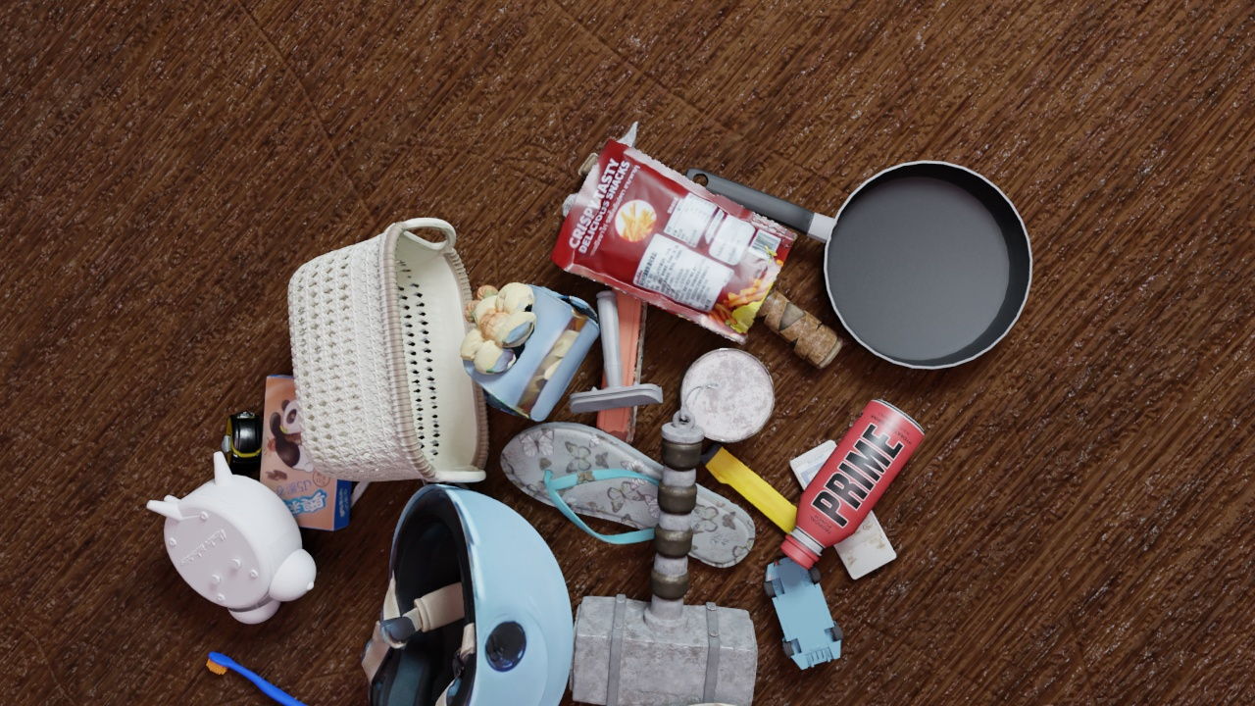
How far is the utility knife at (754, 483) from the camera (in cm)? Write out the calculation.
Opposite edges: (704, 452), (794, 525)
Actual size across the line of sight ≈ 11.9 cm
Size in the image = √((794 - 704)² + (525 - 452)²) = 116 px
Focal length ≈ 900 px
Distance from the camera = focal length × actual size / size in the image = 900 × 11.9 / 116 = 92.3 cm
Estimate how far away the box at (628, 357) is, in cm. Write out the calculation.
Opposite edges: (630, 294), (613, 436)
Actual size across the line of sight ≈ 14.4 cm
Size in the image = √((630 - 613)² + (436 - 294)²) = 143 px
Distance from the camera = focal length × actual size / size in the image = 900 × 14.4 / 143 = 90.6 cm
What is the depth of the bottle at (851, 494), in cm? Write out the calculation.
Opposite edges: (900, 410), (792, 560)
Actual size across the line of sight ≈ 18.2 cm
Size in the image = √((900 - 792)² + (560 - 410)²) = 185 px
Distance from the camera = focal length × actual size / size in the image = 900 × 18.2 / 185 = 88.5 cm
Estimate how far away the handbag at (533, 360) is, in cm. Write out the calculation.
Opposite edges: (582, 299), (491, 405)
Actual size across the line of sight ≈ 13.0 cm
Size in the image = √((582 - 491)² + (405 - 299)²) = 140 px
Distance from the camera = focal length × actual size / size in the image = 900 × 13.0 / 140 = 83.6 cm
